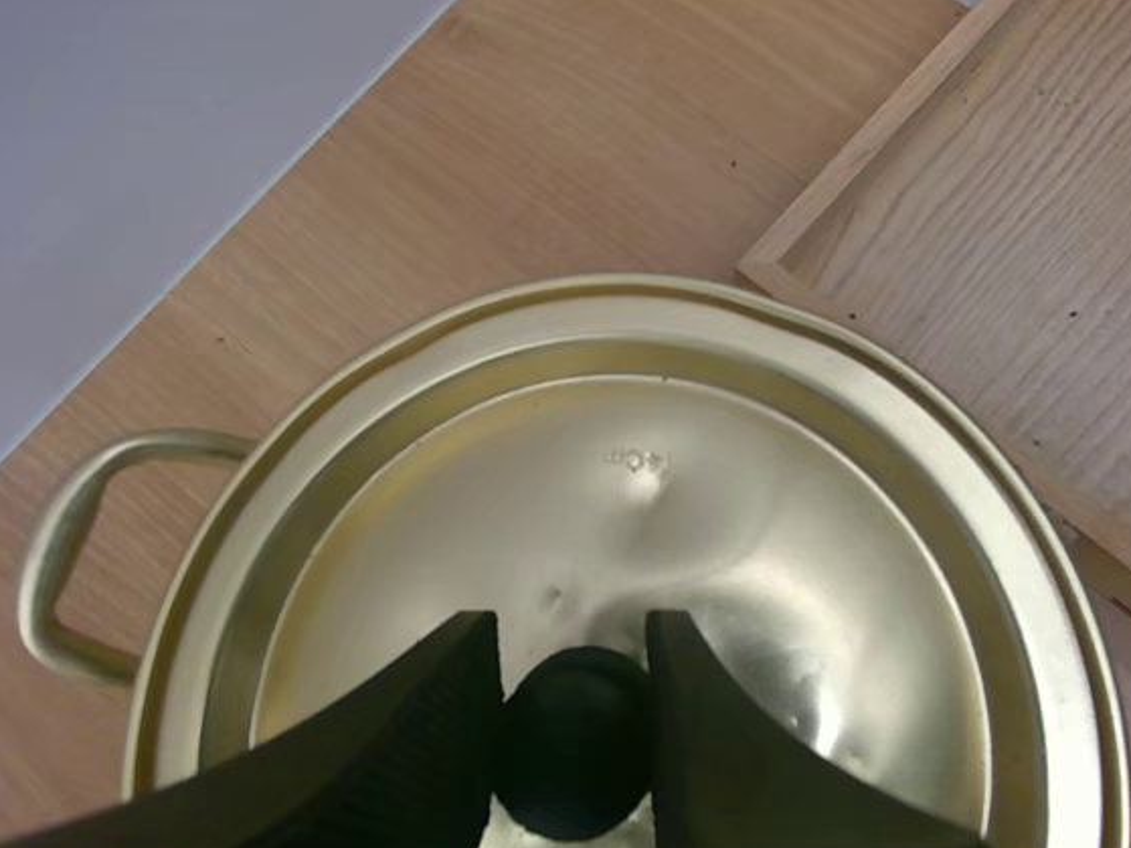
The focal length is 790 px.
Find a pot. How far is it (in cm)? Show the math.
Location: (569, 456)
Endpoints: (65, 484), (1101, 643)
Span in pixels = sqrt((1101 - 65)^2 + (643 - 484)^2) = 1048 px
Physical span ≈ 18.6 cm
Distance from the camera = focal length * physical span / span in pixels = 790 * 18.6 / 1048 = 14.0 cm
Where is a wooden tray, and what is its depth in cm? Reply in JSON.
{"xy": [1055, 223], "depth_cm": 21.9}
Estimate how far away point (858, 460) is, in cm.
14.7
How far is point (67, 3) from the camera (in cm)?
28.7
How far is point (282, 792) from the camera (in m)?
0.069
